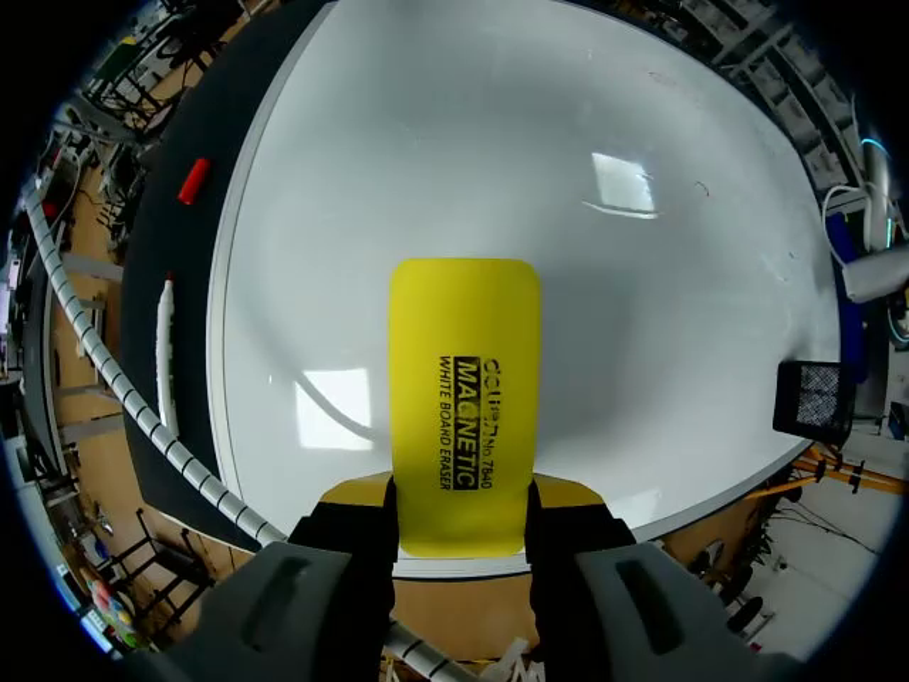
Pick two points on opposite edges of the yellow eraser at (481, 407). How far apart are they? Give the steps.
Real size ≈ 4.3 cm
Opposite edges: (391, 407), (536, 407)
Size in pixels = 536 - 391 = 145 px
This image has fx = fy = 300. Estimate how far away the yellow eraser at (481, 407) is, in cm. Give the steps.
Depth = focal length · real size / size in pixels = 300 · 4.3 / 145 = 8.9 cm
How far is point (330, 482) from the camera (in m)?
0.15
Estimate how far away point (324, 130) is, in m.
0.15
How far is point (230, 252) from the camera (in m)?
0.14
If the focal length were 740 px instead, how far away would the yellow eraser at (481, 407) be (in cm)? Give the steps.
Depth = focal length · real size / size in pixels = 740 · 4.3 / 145 = 21.9 cm
